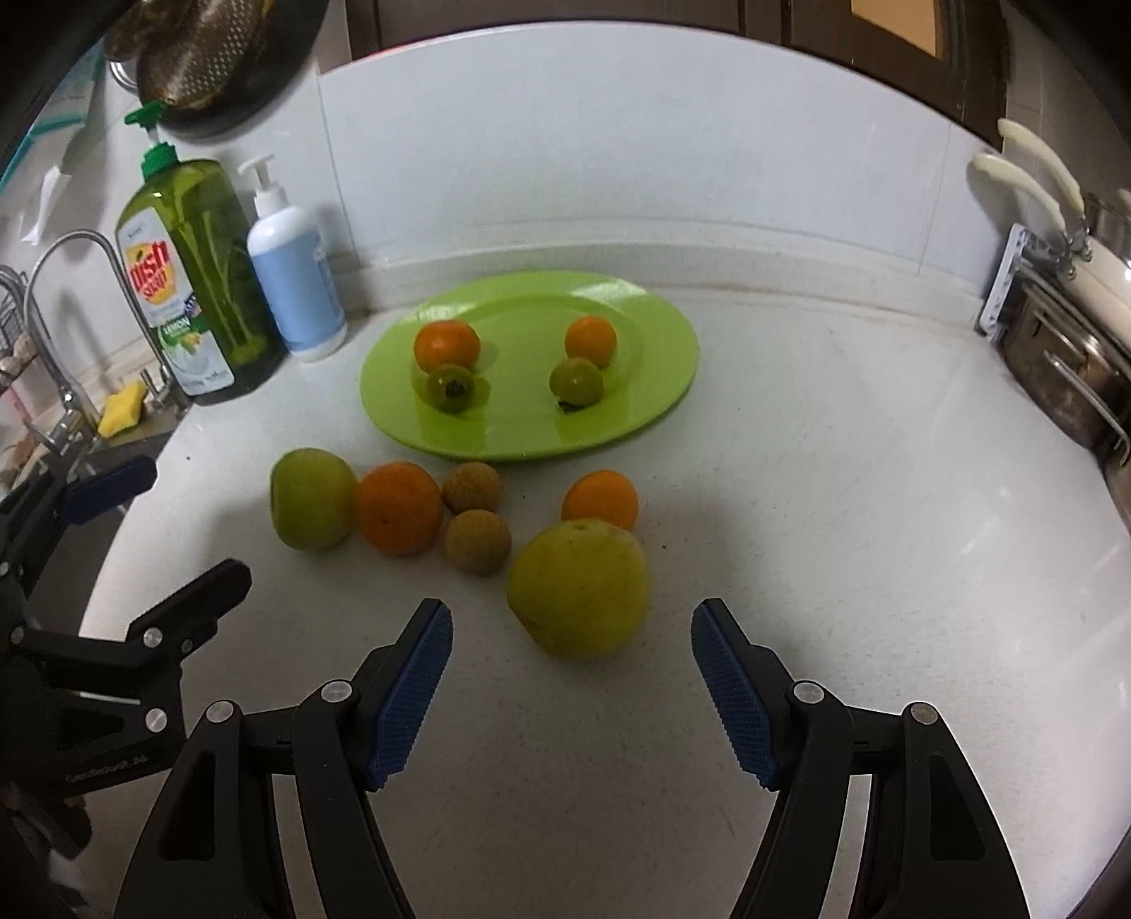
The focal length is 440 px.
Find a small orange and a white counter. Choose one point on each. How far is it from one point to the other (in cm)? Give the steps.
Small orange: pixel (601, 499), depth ≈ 17.6 cm
White counter: pixel (849, 495), depth ≈ 20.1 cm
Offset in the image plane ≈ 13.8 cm
Depth offset = 20.1 - 17.6 = 2.5 cm
Straight-line distance = √(offset in the image plane² + depth offset²) = √(13.8² + 2.5²) = 14.0 cm
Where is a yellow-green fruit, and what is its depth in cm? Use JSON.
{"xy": [578, 587], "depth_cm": 13.1}
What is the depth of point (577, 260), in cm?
34.2
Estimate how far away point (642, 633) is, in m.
0.164
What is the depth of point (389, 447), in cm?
24.0
